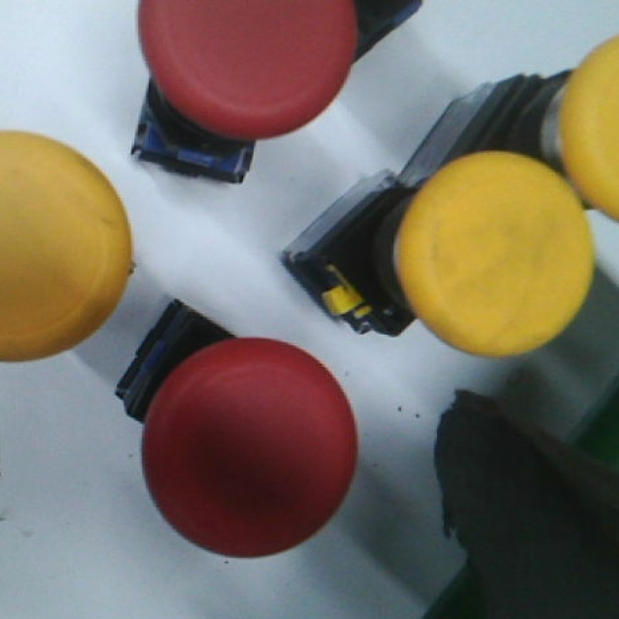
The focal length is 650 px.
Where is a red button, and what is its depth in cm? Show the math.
Pixel: (249, 69)
Edges: (150, 69), (348, 69)
Size in pixels = 348 - 150 = 198 px
True size ≈ 3.4 cm
Distance from the camera = focal length * true size / size in pixels = 650 * 3.4 / 198 = 11.2 cm
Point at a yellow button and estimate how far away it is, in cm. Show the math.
Pixel: (12, 245)
Edges: (10, 132), (10, 359)
Size in pixels = 359 - 132 = 227 px
True size ≈ 3.7 cm
Distance from the camera = focal length * true size / size in pixels = 650 * 3.7 / 227 = 10.6 cm
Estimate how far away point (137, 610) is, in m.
0.185
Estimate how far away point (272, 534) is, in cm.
11.3
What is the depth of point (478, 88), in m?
0.183
